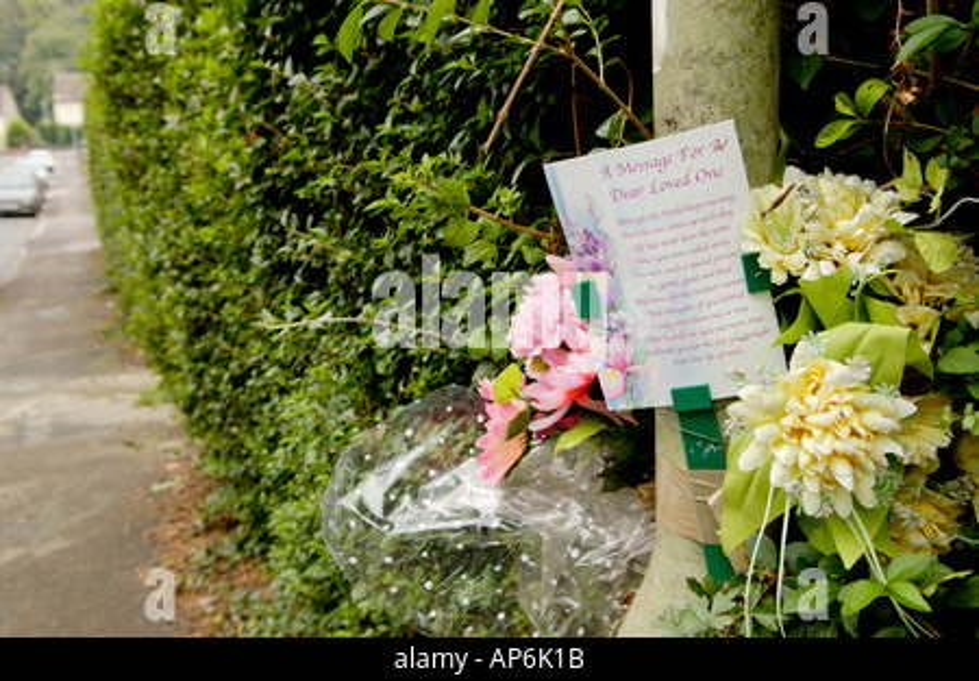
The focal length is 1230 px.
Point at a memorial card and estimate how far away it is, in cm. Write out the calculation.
Position in the image: (668, 264)
Endpoints: (638, 144), (714, 399)
Size in pixels = sqrt((714 - 638)^2 + (399 - 144)^2) = 266 px
True size ≈ 16.0 cm
Distance from the camera = focal length * true size / size in pixels = 1230 * 16.0 / 266 = 74.0 cm
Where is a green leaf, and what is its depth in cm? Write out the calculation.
Position in the image: (747, 499)
Endpoints: (740, 545), (749, 440)
Size in pixels = sqrt((749 - 740)^2 + (545 - 440)^2) = 105 px
True size ≈ 5.9 cm
Distance from the camera = focal length * true size / size in pixels = 1230 * 5.9 / 105 = 69.1 cm
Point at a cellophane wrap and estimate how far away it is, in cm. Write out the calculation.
Position in the image: (479, 531)
Endpoints: (331, 488), (640, 575)
Size in pixels = sqrt((640 - 331)^2 + (575 - 488)^2) = 321 px
True size ≈ 24.7 cm
Distance from the camera = focal length * true size / size in pixels = 1230 * 24.7 / 321 = 94.6 cm
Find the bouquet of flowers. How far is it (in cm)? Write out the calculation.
Position in the image: (564, 384)
Endpoints: (549, 257), (610, 488)
Size in pixels = sqrt((610 - 549)^2 + (488 - 257)^2) = 239 px
True size ≈ 15.5 cm
Distance from the camera = focal length * true size / size in pixels = 1230 * 15.5 / 239 = 79.8 cm
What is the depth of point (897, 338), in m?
0.658
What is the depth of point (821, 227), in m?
0.702
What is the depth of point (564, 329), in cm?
77.9
